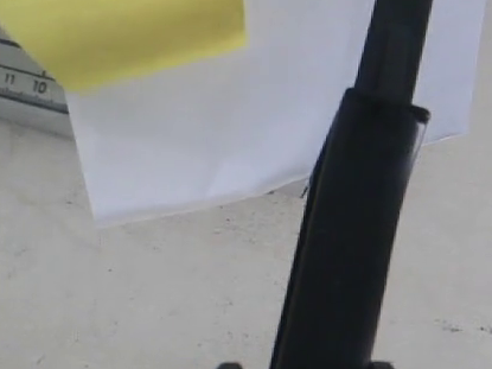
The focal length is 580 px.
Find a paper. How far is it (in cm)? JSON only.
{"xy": [95, 37], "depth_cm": 16.2}
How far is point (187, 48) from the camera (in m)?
0.185
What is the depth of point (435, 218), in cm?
23.7
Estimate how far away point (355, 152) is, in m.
0.107
